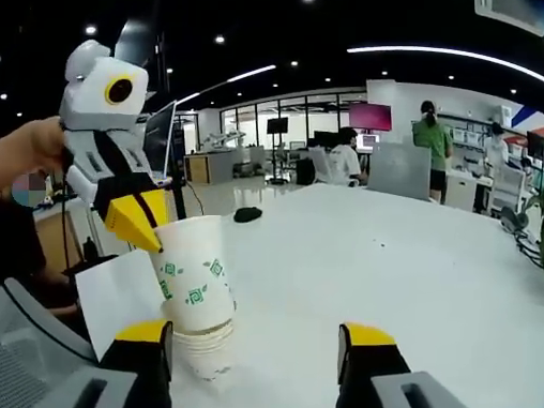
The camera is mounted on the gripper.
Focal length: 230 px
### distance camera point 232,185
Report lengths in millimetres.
About 4810 millimetres

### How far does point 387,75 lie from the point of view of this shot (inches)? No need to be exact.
About 156 inches

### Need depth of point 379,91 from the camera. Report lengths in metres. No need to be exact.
About 4.21 metres

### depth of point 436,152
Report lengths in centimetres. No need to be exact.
About 186 centimetres

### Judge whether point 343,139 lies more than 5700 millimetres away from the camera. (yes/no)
No

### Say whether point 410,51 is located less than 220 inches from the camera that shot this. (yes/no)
Yes

